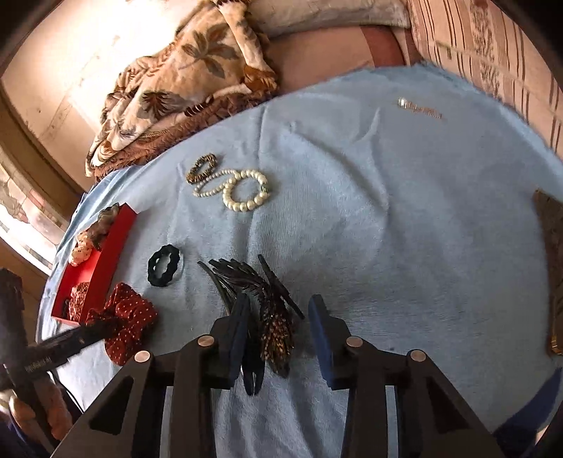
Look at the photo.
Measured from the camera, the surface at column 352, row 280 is 14 cm away.
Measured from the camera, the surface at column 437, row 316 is 10 cm away.
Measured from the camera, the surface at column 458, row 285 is 11 cm away.
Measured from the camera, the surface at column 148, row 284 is 23 cm away.
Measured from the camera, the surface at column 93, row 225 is 28 cm away.
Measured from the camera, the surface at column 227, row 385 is 6 cm away.
